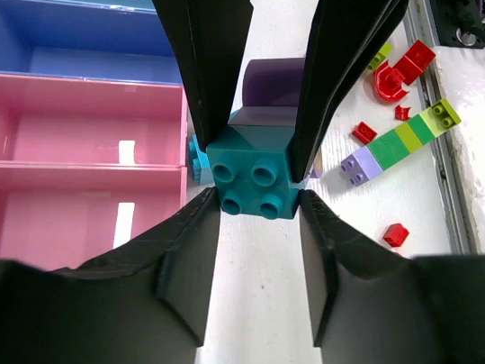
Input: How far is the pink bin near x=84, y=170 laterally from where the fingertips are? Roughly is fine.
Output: 6 in left
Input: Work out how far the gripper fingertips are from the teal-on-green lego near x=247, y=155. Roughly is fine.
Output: 1 in
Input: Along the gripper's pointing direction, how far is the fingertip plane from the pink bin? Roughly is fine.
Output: 3 in
